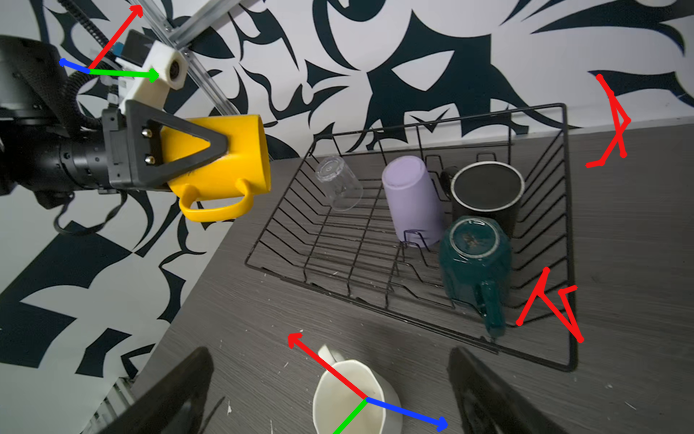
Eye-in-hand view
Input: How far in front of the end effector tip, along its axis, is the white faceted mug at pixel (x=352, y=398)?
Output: 13.0 cm
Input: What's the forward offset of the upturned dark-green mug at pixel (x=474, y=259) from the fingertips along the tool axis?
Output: 14.7 cm
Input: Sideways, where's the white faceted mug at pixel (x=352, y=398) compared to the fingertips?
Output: Right by 2.3 cm
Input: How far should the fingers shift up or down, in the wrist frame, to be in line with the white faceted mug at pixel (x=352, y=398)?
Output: Down by 25.9 cm
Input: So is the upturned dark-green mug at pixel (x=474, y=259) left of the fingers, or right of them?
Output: Right
